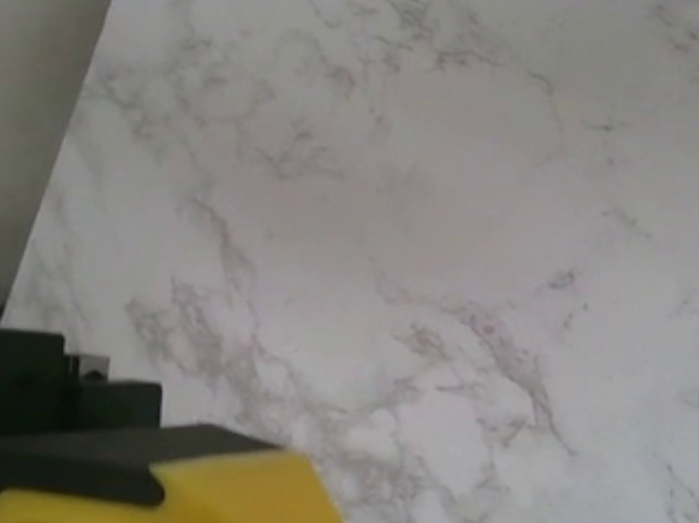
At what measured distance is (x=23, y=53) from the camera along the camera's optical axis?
0.721m

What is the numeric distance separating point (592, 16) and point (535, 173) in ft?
0.253

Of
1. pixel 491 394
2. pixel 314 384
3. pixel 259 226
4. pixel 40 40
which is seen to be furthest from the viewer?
pixel 40 40

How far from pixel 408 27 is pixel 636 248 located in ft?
0.611

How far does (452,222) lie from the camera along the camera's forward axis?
0.440 m

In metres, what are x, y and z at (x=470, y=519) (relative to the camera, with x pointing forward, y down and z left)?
(0.409, 0.125, -0.058)

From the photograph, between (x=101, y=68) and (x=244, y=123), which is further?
(x=101, y=68)

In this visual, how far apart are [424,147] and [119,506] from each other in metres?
0.362

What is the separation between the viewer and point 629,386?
0.367 metres

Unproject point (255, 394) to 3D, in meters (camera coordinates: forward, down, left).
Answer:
(0.518, 0.081, 0.057)

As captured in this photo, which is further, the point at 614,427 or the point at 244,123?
the point at 244,123

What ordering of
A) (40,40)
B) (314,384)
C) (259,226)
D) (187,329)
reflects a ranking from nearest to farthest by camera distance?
1. (314,384)
2. (259,226)
3. (187,329)
4. (40,40)

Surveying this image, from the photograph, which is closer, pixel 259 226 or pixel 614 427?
pixel 614 427

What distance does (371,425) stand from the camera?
17.94 inches

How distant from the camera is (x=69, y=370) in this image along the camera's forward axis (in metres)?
0.171

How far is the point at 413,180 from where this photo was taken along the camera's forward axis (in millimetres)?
460

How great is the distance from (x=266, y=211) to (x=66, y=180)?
0.243 m

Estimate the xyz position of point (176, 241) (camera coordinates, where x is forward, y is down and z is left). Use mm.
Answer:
(590, -13, 119)

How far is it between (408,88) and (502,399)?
177 millimetres

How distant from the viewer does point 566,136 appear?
1.324ft

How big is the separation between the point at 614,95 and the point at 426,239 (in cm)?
11.8

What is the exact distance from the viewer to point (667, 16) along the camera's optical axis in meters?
0.379

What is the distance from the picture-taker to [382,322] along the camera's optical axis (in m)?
0.461
